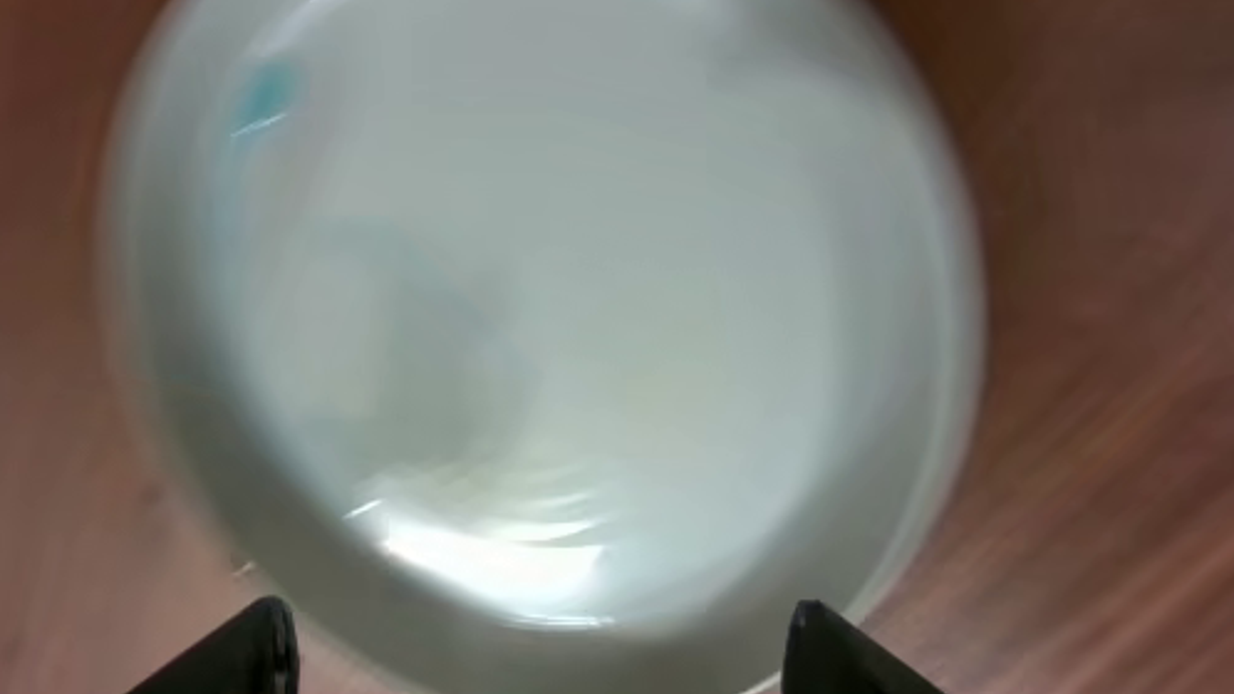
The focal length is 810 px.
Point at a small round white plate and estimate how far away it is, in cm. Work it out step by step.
Pixel: (538, 254)
Edge pixels: (122, 312), (977, 312)
Span in the image = 977 - 122 = 855 px
Physical span ≈ 19.3 cm
Depth = focal length × physical span / span in the image = 810 × 19.3 / 855 = 18.3 cm
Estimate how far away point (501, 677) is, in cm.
20.4
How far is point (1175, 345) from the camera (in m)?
0.146
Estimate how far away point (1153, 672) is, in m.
0.163
